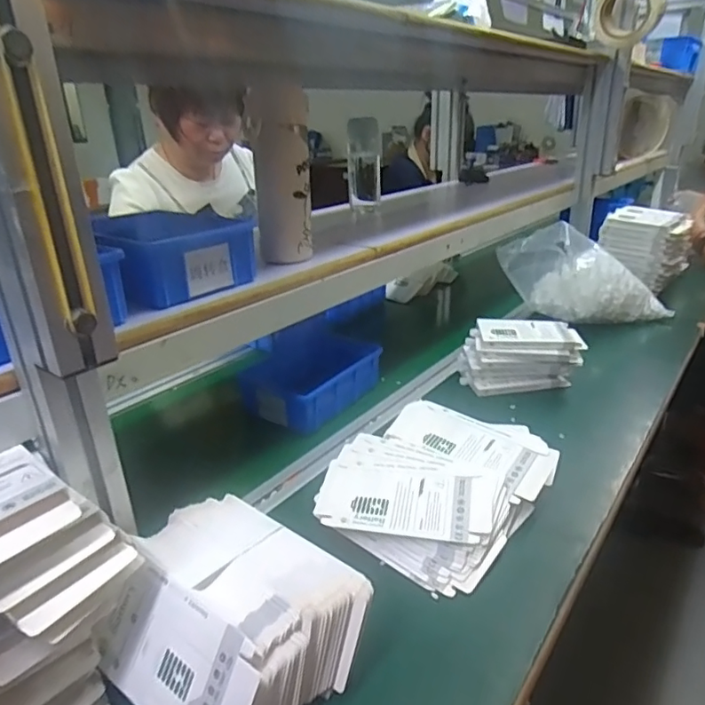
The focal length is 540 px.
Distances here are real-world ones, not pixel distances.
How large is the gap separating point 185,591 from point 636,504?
1.391 metres

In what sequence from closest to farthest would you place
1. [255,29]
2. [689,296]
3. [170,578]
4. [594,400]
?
[170,578], [255,29], [594,400], [689,296]

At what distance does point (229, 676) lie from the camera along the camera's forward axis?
34.1cm

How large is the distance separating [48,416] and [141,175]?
85.9 centimetres

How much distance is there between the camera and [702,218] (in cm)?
134.9

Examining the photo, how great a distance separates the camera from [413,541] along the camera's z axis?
51.1 centimetres

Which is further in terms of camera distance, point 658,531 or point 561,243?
point 658,531

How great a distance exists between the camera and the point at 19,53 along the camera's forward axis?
27.8cm

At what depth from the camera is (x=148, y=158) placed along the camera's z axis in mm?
1134

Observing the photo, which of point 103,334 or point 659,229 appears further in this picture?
point 659,229

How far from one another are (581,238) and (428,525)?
0.697 m

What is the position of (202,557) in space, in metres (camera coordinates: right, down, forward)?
(-0.113, 0.155, 0.407)

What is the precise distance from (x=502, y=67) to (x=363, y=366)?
2.954 ft

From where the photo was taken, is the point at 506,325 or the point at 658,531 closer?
the point at 506,325

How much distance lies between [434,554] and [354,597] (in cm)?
13.7

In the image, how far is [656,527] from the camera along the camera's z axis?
1.426m

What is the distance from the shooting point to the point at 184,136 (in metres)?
1.072

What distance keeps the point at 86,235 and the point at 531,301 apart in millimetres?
903

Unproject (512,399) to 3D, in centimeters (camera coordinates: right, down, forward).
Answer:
(23.0, 6.7, 77.2)

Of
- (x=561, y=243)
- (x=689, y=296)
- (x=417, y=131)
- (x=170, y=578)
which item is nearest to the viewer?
(x=170, y=578)

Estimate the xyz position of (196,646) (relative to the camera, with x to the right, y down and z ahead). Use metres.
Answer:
(-0.104, 0.197, 0.359)

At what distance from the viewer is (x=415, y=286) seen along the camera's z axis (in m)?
1.198

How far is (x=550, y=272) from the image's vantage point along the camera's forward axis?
1.025m
